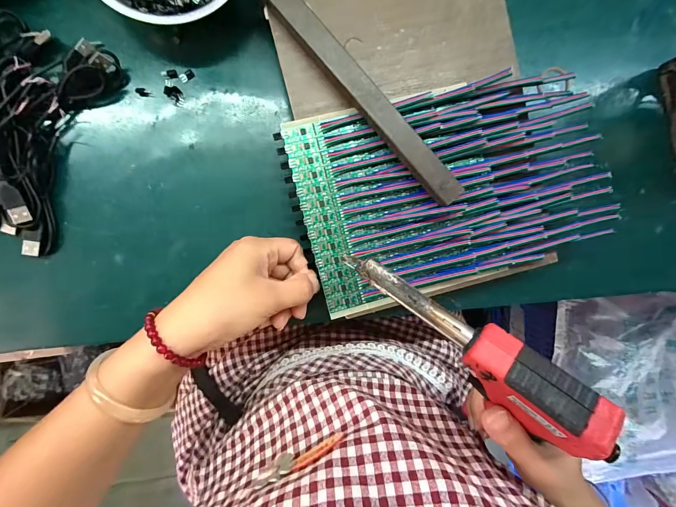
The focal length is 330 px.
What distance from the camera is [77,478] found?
0.21 m

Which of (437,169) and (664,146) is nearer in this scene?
(437,169)

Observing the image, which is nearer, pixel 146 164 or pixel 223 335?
pixel 223 335

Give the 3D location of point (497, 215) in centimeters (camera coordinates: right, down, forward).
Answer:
(13.6, -3.3, 28.0)

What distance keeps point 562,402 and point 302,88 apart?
0.28 meters

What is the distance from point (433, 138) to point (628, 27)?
0.834 feet

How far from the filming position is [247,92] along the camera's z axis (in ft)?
0.96

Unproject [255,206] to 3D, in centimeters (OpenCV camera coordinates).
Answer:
(-7.5, -4.3, 29.9)

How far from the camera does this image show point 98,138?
0.28 m

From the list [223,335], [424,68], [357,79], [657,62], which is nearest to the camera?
[223,335]

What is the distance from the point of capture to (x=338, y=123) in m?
0.27

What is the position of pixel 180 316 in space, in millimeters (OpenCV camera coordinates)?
(-103, 41, 215)

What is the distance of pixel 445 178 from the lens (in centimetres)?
25.9

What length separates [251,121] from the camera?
0.29 metres

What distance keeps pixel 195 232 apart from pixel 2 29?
21.3 cm

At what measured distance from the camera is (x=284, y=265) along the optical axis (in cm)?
27.6

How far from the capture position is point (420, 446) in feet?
0.71

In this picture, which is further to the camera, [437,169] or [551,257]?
[551,257]

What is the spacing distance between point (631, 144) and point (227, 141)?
1.368ft

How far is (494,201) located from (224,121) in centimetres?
24.6

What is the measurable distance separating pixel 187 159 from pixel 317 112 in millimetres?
123

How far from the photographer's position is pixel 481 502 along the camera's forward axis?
0.19 meters

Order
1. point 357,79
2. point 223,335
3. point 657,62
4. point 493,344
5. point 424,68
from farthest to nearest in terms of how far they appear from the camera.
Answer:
point 657,62 → point 424,68 → point 357,79 → point 223,335 → point 493,344
